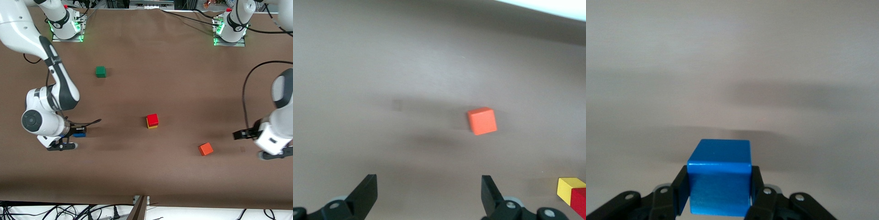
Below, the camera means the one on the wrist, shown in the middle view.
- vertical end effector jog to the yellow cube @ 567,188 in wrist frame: Down by 0.153 m
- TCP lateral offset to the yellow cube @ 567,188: Right by 0.325 m
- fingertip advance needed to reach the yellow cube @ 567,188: 0.263 m
